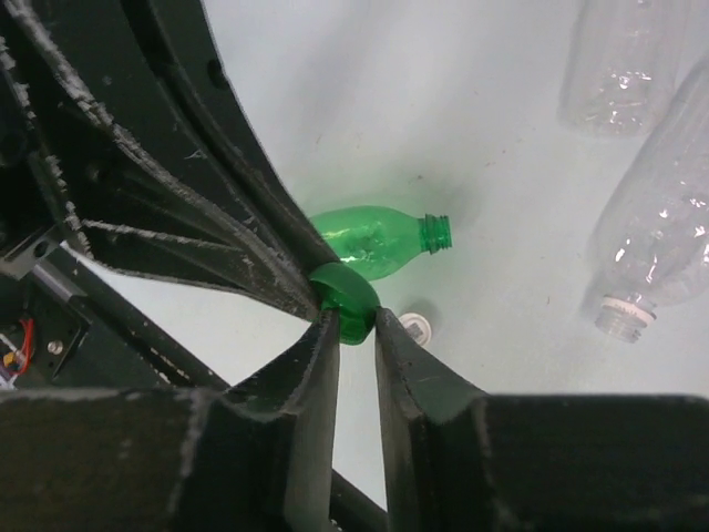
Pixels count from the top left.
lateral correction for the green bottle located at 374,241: right 1.3 cm
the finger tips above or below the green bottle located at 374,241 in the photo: below
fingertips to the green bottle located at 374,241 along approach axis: 14.2 cm
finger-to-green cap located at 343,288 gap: 1.2 cm
